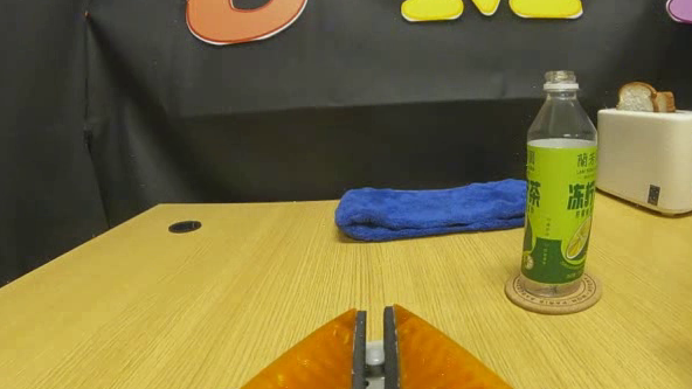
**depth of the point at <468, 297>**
Looks like 29.9 centimetres.

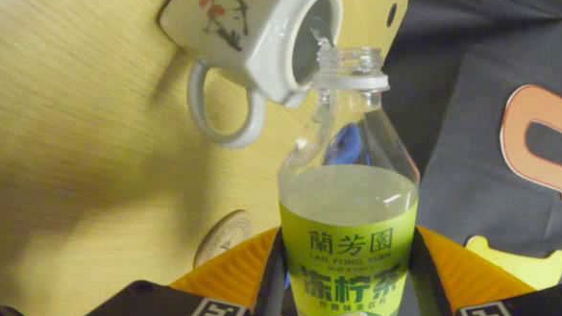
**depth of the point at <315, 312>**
Looks like 13.4 centimetres.

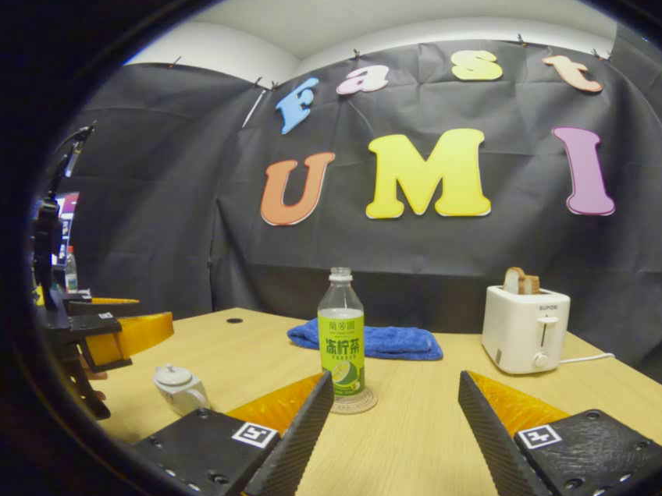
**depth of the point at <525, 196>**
Looks like 47.2 centimetres.

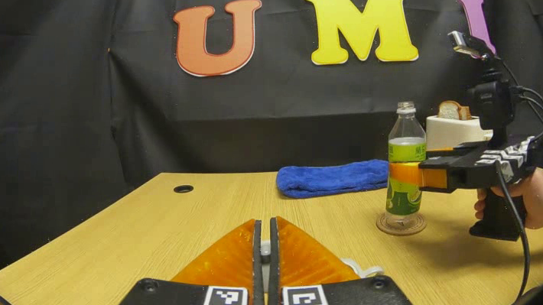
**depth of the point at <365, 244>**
Looks like 32.0 centimetres.

